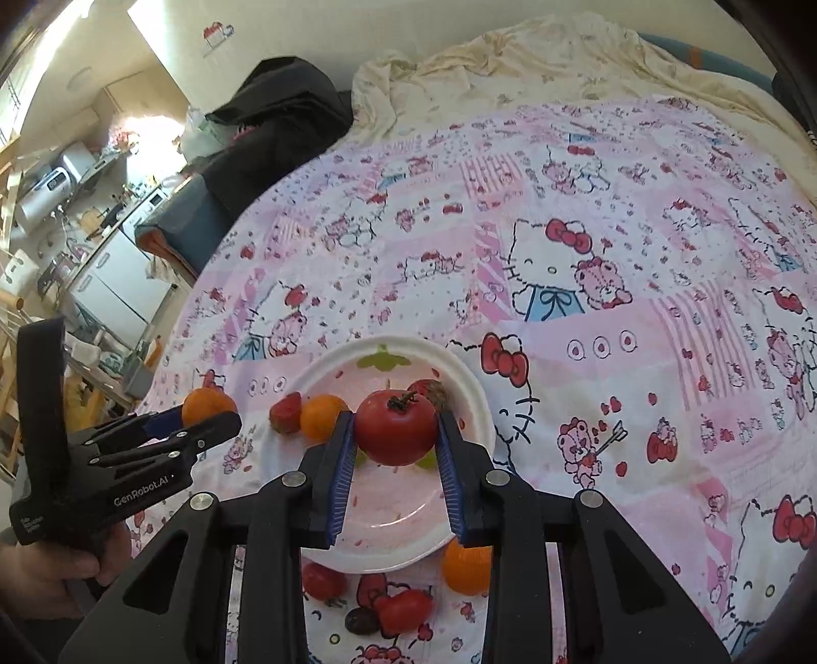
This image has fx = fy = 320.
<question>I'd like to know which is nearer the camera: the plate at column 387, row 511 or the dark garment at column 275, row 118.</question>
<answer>plate</answer>
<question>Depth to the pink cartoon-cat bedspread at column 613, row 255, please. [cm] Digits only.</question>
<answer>23.7</answer>
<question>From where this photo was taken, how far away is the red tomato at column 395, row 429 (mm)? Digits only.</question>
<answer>102</answer>
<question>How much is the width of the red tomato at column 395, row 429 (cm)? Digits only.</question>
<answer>2.9</answer>
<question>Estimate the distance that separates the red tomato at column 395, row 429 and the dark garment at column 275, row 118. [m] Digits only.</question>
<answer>1.128</answer>
